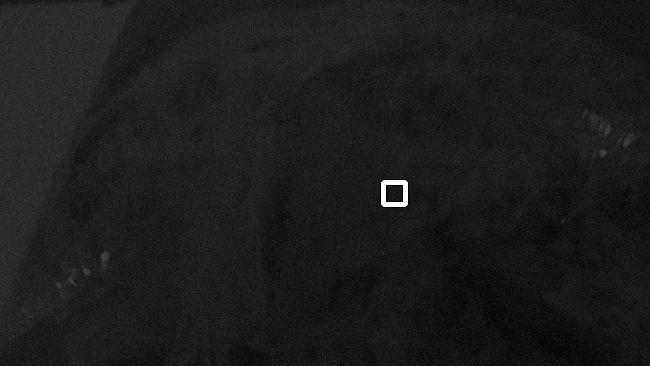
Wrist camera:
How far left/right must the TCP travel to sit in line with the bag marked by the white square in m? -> 0.003 m to the right.
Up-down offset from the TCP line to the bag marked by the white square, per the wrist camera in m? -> 0.010 m up.
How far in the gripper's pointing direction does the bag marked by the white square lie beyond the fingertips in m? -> Approximately 0.025 m.
